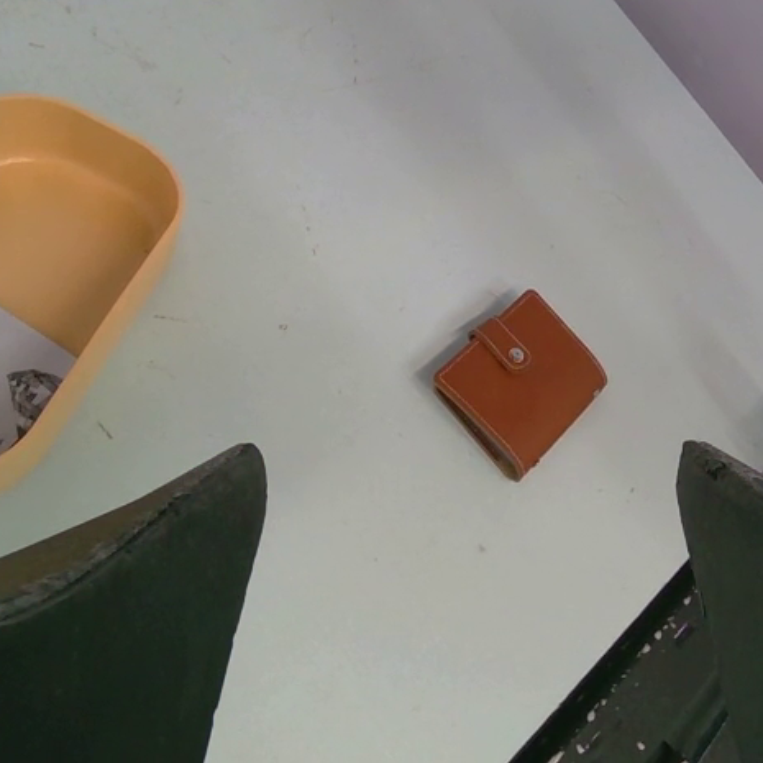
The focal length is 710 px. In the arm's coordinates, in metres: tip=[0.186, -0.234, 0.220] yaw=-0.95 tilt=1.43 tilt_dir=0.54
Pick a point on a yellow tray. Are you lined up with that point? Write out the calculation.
Yellow tray: at (31, 199)
Spot straight below the gripper: (258, 631)
Offset right in the picture ~ -0.142 m
Offset up in the picture ~ 0.194 m
Picture right, in the arm's axes = (cos(yaw), sin(yaw)) = (cos(-0.95), sin(-0.95)) = (0.582, -0.813)
Picture up, in the arm's axes = (-sin(yaw), cos(yaw)) = (0.813, 0.582)
Move = offset right * picture right + offset up * picture up = -0.142 * (0.582, -0.813) + 0.194 * (0.813, 0.582) = (0.075, 0.228) m
Goal = tip + move = (0.186, -0.234) + (0.075, 0.228) = (0.261, -0.006) m
Distance to move = sqrt(0.075**2 + 0.228**2) = 0.240 m
Lined up (within 0.02 m)? 0.240 >= 0.02, so no
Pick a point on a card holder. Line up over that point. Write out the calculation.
Card holder: at (519, 384)
Spot straight below the gripper: (258, 631)
Offset right in the picture ~ 0.127 m
Offset up in the picture ~ 0.147 m
Picture right, in the arm's axes = (cos(yaw), sin(yaw)) = (cos(-0.95), sin(-0.95)) = (0.582, -0.813)
Picture up, in the arm's axes = (-sin(yaw), cos(yaw)) = (0.813, 0.582)
Move = offset right * picture right + offset up * picture up = 0.127 * (0.582, -0.813) + 0.147 * (0.813, 0.582) = (0.193, -0.018) m
Goal = tip + move = (0.186, -0.234) + (0.193, -0.018) = (0.379, -0.252) m
Distance to move = sqrt(0.193**2 + (-0.018)**2) = 0.194 m
Lined up to begin with (within 0.02 m)? 0.194 >= 0.02, so no
